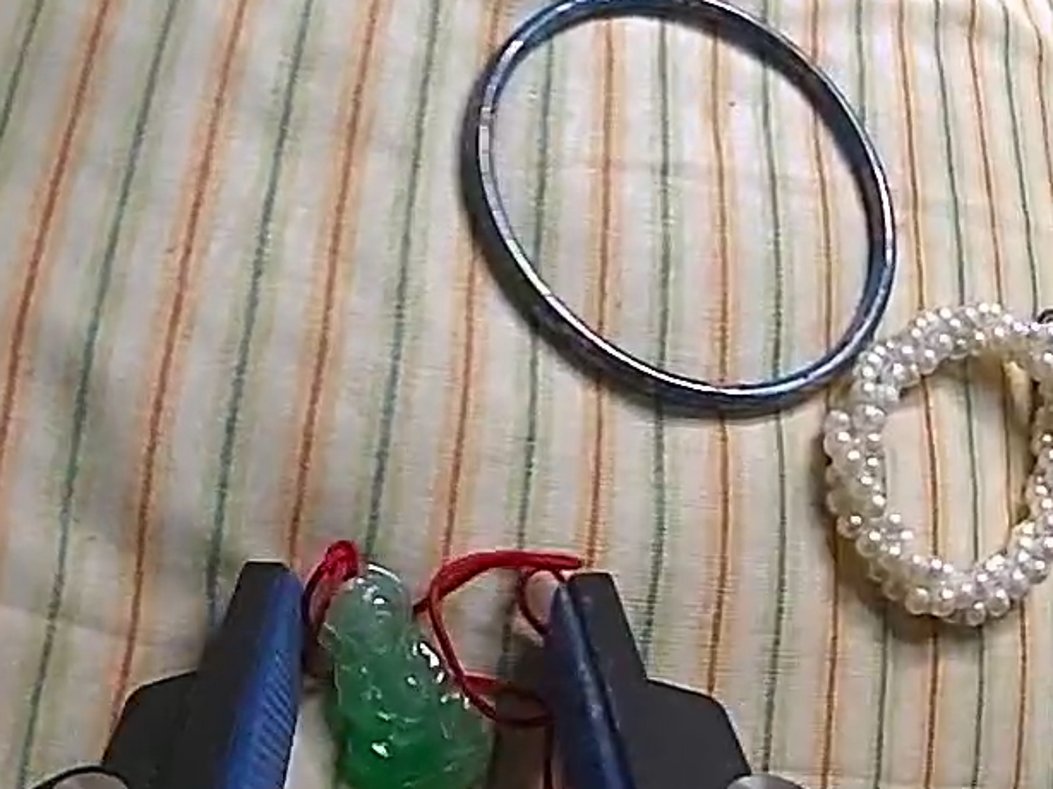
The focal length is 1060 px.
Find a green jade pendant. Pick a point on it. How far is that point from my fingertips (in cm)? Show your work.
Where the fingertips would meet: at (414, 610), depth ≈ 13.1 cm
Green jade pendant: at (409, 733), depth ≈ 11.8 cm
Forward = object depth - fingertip depth = 11.8 - 13.1 = -1.3 cm
Right of the fingertips ≈ -0.1 cm
Down from the fingertips ≈ 1.2 cm
Total distance = √(forward² + right² + down²) = √((-1.3)² + (-0.1)² + 1.2²) = 1.8 cm
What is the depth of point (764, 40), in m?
0.17
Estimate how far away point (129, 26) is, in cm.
13.8
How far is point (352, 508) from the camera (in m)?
0.13
